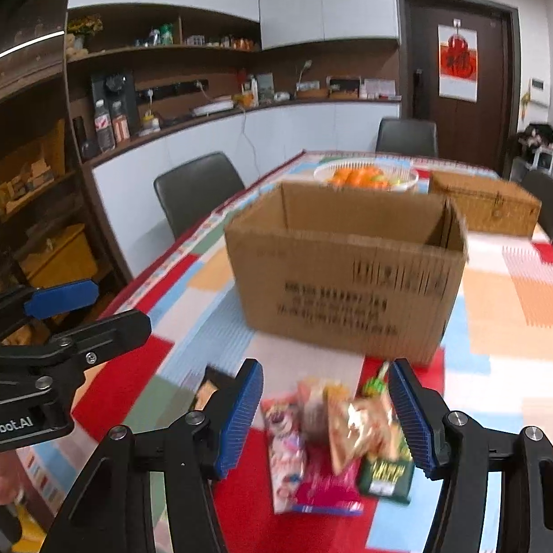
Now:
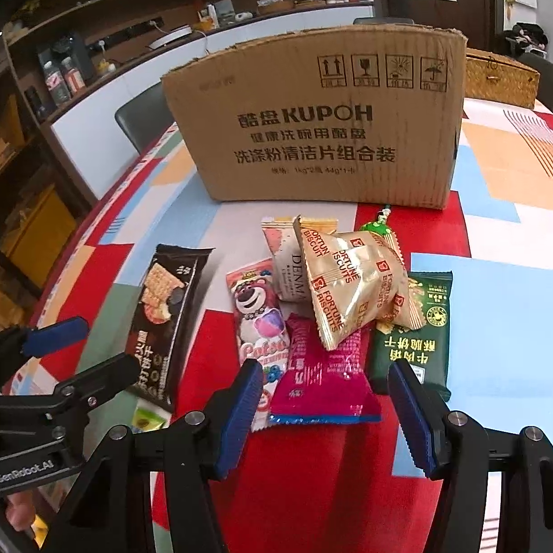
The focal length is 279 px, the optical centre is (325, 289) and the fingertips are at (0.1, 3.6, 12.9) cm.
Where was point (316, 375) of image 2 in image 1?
[324, 484]
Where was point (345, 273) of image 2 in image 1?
[351, 430]
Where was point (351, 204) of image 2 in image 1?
[359, 355]
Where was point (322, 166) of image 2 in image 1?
[343, 330]
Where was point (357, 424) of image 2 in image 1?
[345, 513]
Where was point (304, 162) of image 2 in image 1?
[329, 324]
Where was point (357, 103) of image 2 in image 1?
[377, 296]
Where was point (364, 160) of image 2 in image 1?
[374, 332]
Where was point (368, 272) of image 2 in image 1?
[365, 431]
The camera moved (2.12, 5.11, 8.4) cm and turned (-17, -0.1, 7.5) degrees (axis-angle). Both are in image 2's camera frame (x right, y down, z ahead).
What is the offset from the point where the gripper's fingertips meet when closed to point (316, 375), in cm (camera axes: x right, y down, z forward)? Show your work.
Same point in image 1: (324, 484)
Lens distortion: too large to triangulate
Depth ≈ 13.5 cm
Right of the camera ≈ -0.5 cm
Down from the camera ≈ 4.3 cm
Offset = (right, down, depth) − fingertips = (-0.5, 4.3, 13.5) − (0.1, 3.6, 12.9) = (-0.6, 0.7, 0.6) cm
Between the fingers? yes
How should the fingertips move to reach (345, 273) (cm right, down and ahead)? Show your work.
Same point in image 1: (351, 430)
Lens distortion: too large to triangulate
Depth ≈ 13.3 cm
Right of the camera = (x − centre x) × depth ÷ focal length = (345 − 325) × 13.3 ÷ 279 = 1.0 cm
Down from the camera = (y − centre y) × depth ÷ focal length = (273 − 289) × 13.3 ÷ 279 = -0.8 cm
Offset = (right, down, depth) − fingertips = (1.0, -0.8, 13.3) − (0.1, 3.6, 12.9) = (0.9, -4.4, 0.4) cm
Between the fingers? no
